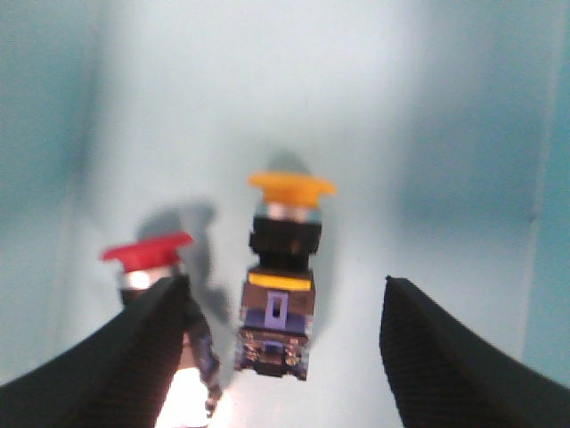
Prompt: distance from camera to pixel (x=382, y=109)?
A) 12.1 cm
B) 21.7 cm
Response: B

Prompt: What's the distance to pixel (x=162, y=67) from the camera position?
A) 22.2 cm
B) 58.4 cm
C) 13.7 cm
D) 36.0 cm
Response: A

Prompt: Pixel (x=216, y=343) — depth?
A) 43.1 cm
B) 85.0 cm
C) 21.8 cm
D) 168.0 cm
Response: C

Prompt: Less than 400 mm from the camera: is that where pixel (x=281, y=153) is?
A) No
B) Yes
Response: B

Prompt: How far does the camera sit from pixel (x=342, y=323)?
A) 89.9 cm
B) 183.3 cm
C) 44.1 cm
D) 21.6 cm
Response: D

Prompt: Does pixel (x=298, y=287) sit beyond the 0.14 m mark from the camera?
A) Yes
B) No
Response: A

